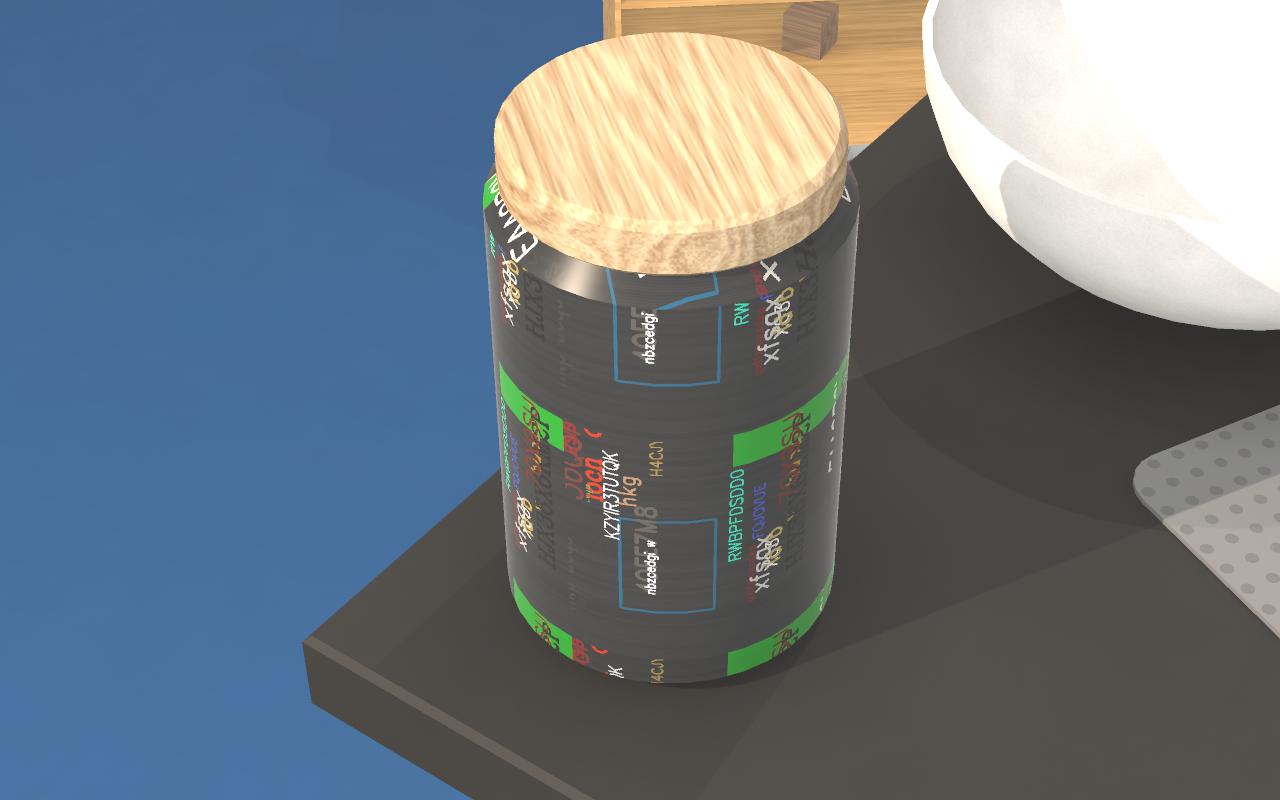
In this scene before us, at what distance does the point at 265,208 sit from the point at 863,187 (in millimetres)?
1463

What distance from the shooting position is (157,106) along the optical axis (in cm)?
226.2

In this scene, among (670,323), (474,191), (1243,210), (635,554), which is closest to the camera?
(670,323)

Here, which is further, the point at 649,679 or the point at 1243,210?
the point at 1243,210

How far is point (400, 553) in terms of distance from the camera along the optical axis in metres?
1.762

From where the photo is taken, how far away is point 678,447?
50.5cm

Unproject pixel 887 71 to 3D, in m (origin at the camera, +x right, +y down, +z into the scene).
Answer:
(0.229, -0.304, 2.017)

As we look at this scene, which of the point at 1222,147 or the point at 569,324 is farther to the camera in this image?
the point at 1222,147

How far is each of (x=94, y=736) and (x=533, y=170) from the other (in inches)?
48.61

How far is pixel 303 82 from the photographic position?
229.4 cm

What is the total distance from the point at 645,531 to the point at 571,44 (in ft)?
6.140

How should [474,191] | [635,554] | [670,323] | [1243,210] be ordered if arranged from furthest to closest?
1. [474,191]
2. [1243,210]
3. [635,554]
4. [670,323]

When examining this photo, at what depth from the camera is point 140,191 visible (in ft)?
7.043

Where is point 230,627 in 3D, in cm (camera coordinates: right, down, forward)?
(-32.0, 17.8, 170.1)

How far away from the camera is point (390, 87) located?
2.285 m

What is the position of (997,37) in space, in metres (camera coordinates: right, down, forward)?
(0.119, -0.121, 0.726)

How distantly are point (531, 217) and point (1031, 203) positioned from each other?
0.196 meters

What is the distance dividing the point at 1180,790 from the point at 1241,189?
10.13 inches

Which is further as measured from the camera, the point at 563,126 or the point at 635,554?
the point at 635,554

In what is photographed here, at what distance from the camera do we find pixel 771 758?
1.792ft

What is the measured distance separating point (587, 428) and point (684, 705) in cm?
9.2

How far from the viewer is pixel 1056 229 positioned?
0.625 m

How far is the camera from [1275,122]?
740 millimetres
